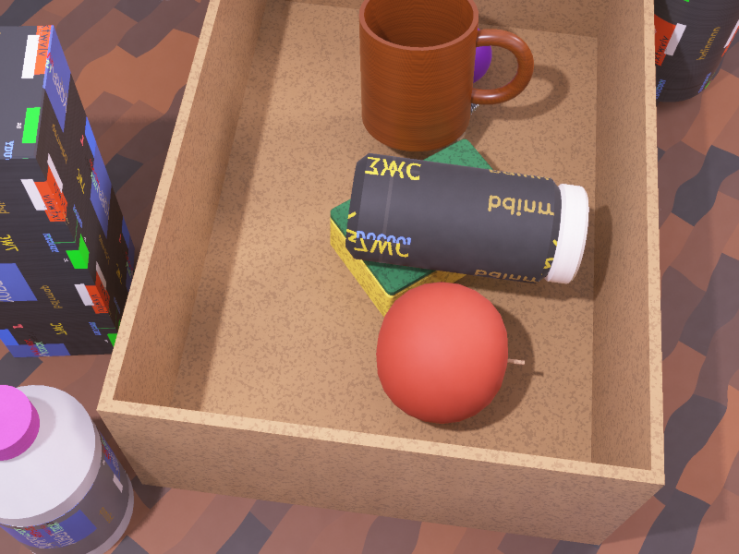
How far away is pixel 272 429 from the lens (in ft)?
1.43

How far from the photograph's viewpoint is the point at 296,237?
620 millimetres

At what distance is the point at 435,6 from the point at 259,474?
1.021ft

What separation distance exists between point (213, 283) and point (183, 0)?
0.802 feet

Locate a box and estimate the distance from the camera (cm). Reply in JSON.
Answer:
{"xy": [54, 210], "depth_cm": 43.6}

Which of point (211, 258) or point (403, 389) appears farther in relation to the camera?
point (211, 258)

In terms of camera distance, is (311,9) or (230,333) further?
(311,9)

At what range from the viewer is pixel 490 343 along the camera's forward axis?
0.51 m

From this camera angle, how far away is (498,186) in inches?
20.68

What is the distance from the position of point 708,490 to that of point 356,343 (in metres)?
0.22

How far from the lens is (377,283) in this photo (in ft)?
1.87

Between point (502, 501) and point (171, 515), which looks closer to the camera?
point (502, 501)

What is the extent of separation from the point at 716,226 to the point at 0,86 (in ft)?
1.49

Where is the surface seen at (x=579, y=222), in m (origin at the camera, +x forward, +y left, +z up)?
(0.521, -0.115, 0.030)

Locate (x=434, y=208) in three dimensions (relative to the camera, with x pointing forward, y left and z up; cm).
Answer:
(51.9, -3.5, 3.7)

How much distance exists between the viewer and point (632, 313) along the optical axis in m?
0.50

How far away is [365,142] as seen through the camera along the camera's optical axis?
65.8 cm

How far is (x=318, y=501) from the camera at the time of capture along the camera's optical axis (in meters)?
0.53
